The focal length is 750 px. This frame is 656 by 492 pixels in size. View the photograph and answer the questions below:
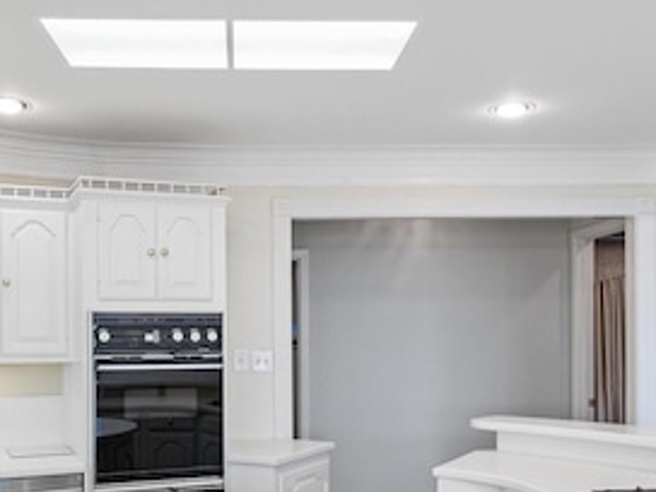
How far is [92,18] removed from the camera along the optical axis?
255cm

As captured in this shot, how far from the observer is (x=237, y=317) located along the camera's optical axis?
13.9ft

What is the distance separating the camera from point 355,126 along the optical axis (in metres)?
3.94

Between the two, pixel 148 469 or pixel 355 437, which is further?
pixel 355 437

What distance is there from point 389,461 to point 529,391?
3.61 ft

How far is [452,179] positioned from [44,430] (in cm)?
267

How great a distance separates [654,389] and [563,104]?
1.86 m

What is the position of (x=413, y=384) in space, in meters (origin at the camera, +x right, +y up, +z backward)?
(0.58, -0.98, -5.28)

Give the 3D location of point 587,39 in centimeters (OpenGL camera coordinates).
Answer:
(91, 72, -293)

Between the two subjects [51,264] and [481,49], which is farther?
[51,264]

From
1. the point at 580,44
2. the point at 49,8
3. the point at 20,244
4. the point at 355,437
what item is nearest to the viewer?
the point at 49,8

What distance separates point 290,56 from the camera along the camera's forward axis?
3.16 m

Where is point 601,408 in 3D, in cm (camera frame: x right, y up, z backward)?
(183, -112, -522)

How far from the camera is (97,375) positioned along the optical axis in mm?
3419

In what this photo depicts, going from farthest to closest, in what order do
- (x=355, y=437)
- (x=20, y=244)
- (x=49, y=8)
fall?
1. (x=355, y=437)
2. (x=20, y=244)
3. (x=49, y=8)

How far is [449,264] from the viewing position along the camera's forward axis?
541 centimetres

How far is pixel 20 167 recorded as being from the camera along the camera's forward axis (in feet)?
12.9

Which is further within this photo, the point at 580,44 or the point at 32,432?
the point at 32,432

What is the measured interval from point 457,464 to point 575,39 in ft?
5.69

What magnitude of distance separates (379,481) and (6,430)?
2618 mm

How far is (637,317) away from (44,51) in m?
3.50

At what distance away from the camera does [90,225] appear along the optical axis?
354cm

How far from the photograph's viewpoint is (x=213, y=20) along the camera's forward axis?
8.75ft
